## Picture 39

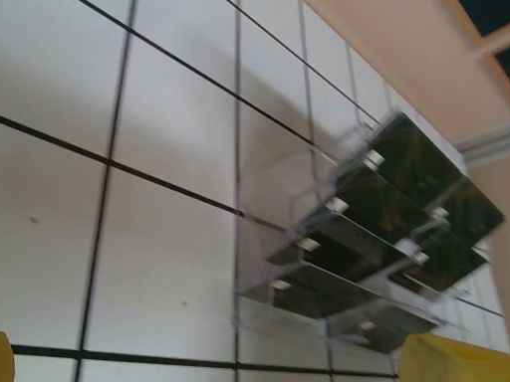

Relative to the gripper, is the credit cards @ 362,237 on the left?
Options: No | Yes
No
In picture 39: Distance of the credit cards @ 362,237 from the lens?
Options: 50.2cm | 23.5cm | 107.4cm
23.5cm
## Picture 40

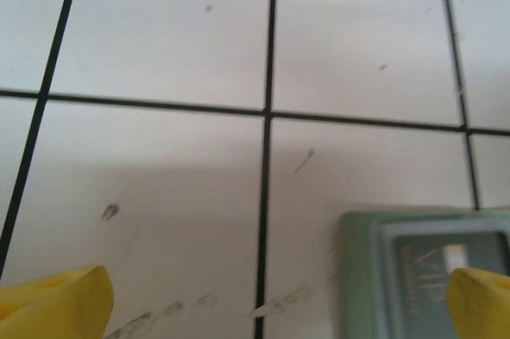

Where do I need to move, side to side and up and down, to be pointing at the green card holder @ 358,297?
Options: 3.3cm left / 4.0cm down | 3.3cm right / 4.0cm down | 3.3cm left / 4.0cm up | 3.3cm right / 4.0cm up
3.3cm right / 4.0cm down
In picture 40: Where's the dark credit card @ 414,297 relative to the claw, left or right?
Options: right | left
right
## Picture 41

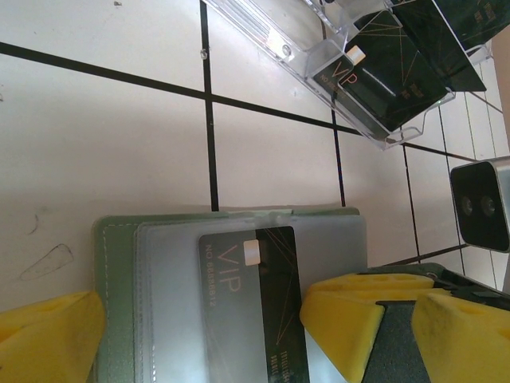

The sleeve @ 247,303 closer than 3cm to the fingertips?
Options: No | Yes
No
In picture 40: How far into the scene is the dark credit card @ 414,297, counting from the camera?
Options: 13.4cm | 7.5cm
13.4cm
